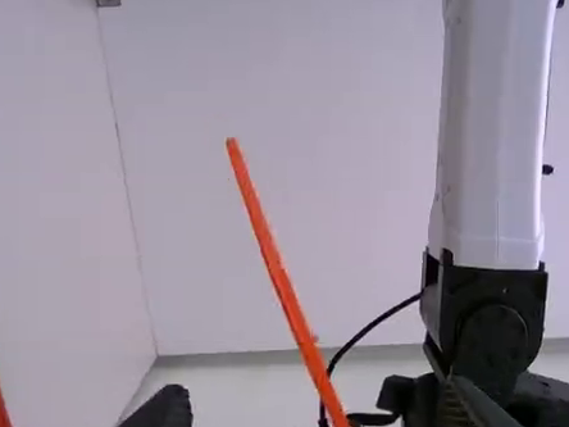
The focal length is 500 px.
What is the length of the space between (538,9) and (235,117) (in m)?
0.61

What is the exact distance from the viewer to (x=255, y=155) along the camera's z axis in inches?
33.07

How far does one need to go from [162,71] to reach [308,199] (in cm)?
31.2

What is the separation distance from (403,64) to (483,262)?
0.58m

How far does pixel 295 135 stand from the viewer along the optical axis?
82.5cm

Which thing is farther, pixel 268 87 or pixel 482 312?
pixel 268 87

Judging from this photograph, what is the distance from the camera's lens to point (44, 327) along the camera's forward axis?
0.61 metres

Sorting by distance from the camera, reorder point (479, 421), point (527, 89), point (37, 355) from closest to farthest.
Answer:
point (479, 421)
point (527, 89)
point (37, 355)

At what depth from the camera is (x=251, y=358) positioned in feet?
3.14

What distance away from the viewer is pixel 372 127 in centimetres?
81.2

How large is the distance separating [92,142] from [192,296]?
32.3 cm

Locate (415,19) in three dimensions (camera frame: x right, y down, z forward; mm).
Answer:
(201, -296, 764)

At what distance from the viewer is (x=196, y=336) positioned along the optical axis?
3.096 ft

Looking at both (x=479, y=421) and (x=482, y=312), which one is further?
(x=482, y=312)

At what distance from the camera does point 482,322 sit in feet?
0.87

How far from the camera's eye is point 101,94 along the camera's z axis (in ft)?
2.63

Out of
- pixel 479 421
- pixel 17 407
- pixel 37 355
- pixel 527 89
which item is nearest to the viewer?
pixel 479 421

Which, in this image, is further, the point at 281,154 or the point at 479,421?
the point at 281,154

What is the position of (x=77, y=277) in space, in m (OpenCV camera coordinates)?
(-0.279, 0.087, 0.692)

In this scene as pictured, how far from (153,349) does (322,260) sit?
362 mm

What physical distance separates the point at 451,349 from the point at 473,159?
0.11 meters

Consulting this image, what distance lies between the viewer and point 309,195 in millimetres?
852

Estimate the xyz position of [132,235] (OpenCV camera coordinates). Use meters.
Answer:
(-0.262, 0.038, 0.886)
